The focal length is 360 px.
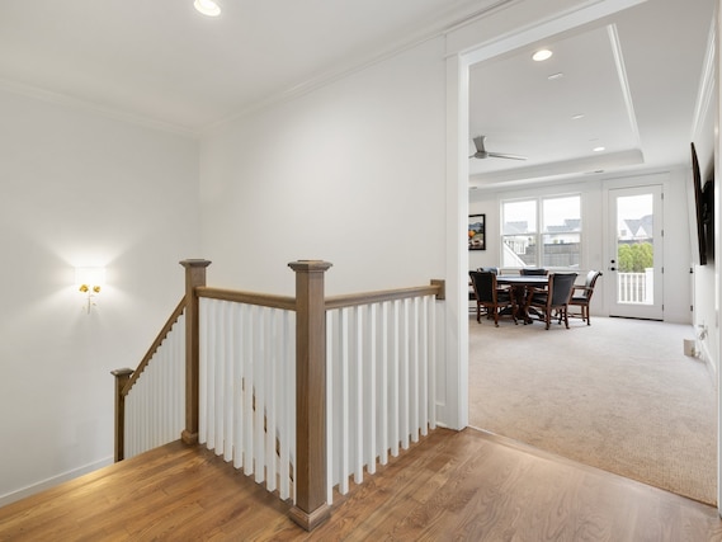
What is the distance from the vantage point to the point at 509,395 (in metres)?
3.00

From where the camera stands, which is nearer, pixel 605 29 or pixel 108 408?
pixel 605 29

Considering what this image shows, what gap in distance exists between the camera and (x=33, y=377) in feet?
11.7

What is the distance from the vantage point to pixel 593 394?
2.98 metres

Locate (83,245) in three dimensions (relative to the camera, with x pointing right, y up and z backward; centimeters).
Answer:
(-285, 26, -388)

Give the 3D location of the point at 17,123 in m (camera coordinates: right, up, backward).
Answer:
(-3.15, 1.35, -3.49)

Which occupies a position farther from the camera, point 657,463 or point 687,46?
point 687,46

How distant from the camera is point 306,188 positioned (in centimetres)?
334

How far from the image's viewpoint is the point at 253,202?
3.92m

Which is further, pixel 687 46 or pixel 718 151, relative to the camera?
pixel 687 46

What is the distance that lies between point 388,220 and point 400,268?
0.37 meters

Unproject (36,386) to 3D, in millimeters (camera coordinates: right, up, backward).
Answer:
(-3041, -1085, -3559)

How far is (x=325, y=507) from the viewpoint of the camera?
1541 mm

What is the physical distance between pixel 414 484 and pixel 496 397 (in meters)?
1.49

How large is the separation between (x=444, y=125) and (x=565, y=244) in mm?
5907

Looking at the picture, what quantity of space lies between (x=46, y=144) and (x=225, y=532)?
3998mm

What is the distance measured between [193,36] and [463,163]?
7.01ft

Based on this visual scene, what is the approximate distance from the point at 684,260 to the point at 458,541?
22.7 feet

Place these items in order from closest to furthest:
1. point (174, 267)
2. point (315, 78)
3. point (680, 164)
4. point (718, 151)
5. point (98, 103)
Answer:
1. point (718, 151)
2. point (315, 78)
3. point (98, 103)
4. point (174, 267)
5. point (680, 164)

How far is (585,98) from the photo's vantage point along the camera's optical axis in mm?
3812

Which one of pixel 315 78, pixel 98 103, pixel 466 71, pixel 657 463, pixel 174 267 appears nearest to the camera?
pixel 657 463

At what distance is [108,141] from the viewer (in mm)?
4018

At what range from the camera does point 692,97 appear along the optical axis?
3.49m
